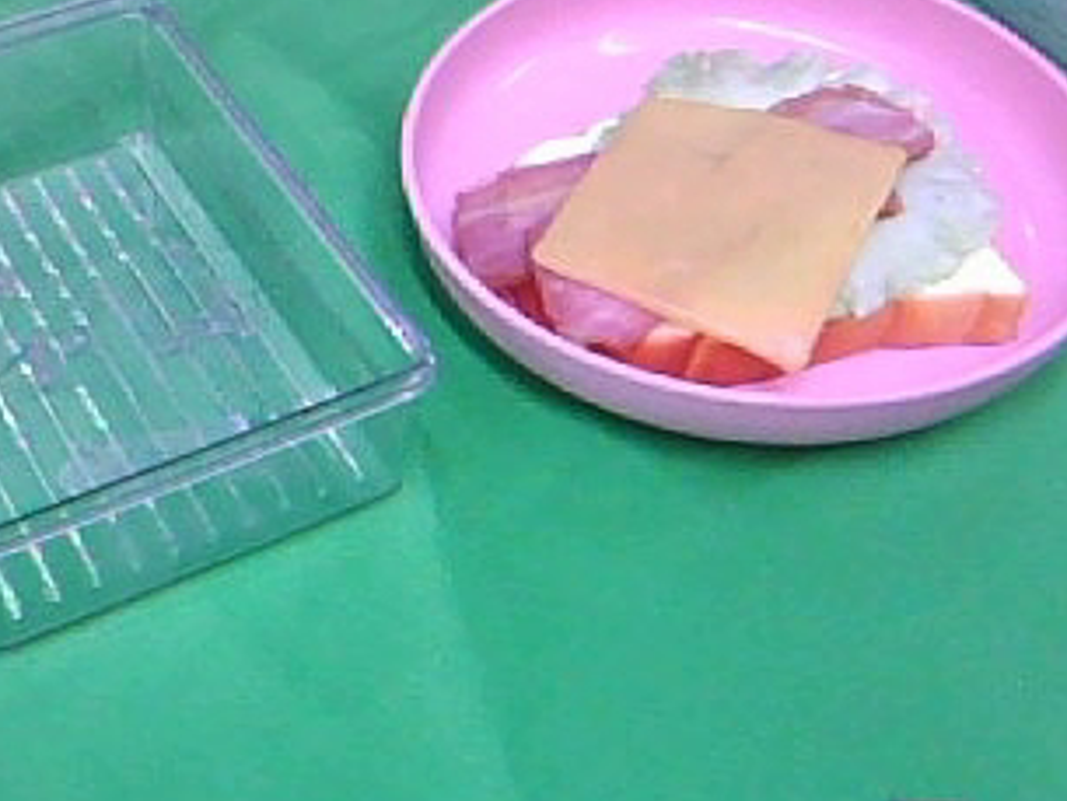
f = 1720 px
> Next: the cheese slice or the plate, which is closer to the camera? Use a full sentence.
From the camera's viewpoint, the closer of the cheese slice and the plate is the cheese slice.
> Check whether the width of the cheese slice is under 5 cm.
nope
